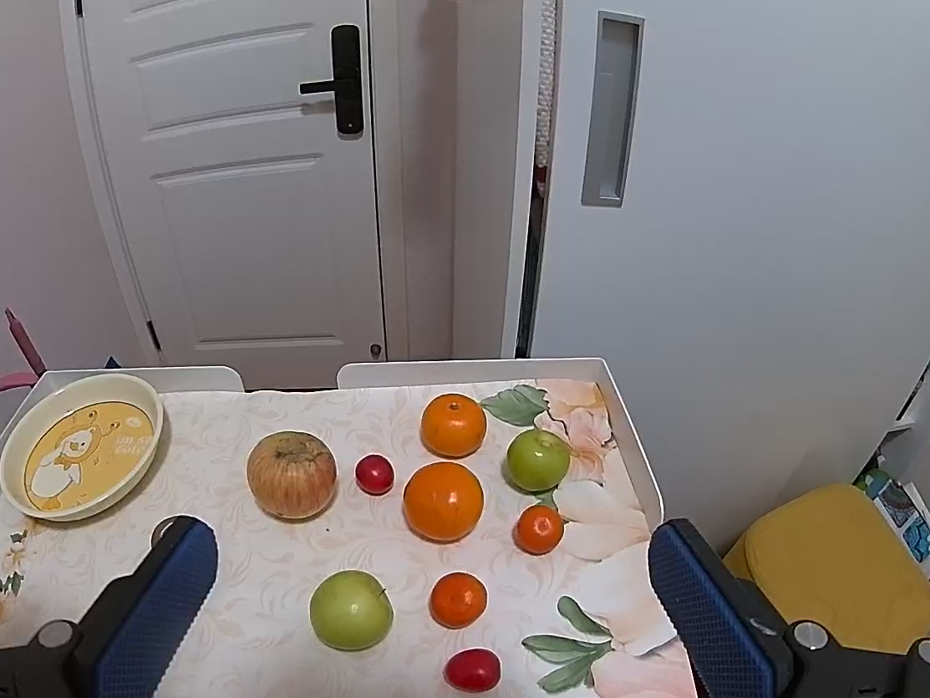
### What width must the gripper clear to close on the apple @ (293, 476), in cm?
roughly 7.1 cm

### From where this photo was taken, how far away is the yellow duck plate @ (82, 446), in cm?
roughly 45.0 cm

